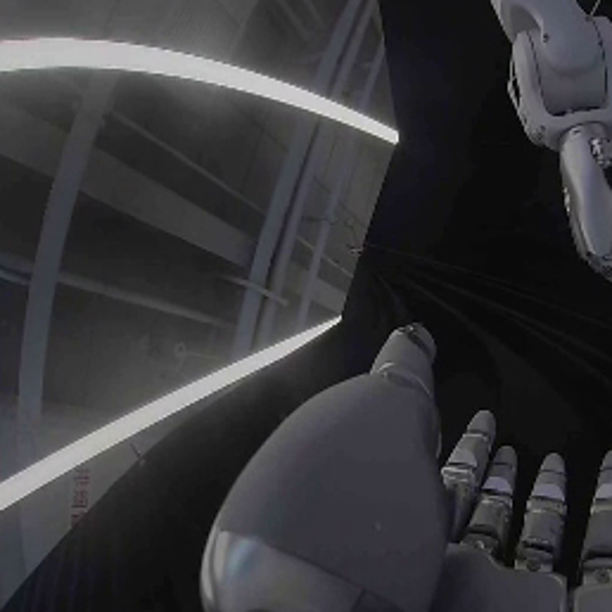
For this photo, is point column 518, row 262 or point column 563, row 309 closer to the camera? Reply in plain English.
Point column 563, row 309, by the look of it.
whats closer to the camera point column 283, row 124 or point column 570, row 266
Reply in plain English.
Point column 570, row 266 is nearer the lens.
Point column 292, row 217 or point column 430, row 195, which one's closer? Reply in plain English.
Point column 430, row 195 is nearer.
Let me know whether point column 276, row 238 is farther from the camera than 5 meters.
no
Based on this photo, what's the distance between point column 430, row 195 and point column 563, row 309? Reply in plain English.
My estimate is 0.76 meters.
